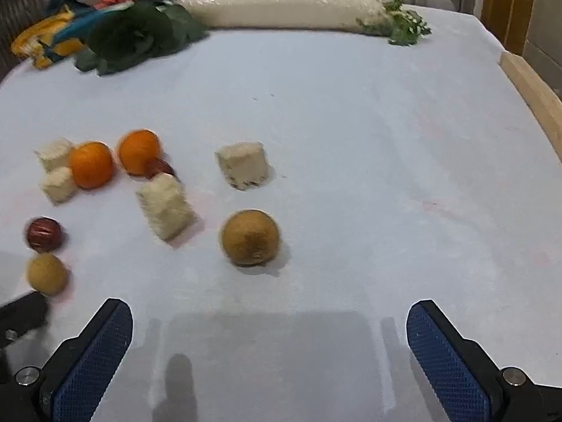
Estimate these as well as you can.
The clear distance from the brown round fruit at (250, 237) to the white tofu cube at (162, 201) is 2.7cm.
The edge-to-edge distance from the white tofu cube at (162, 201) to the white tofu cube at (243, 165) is 3.0cm.
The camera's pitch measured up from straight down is 42°.
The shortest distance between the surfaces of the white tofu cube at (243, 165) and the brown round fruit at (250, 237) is 4.1cm.
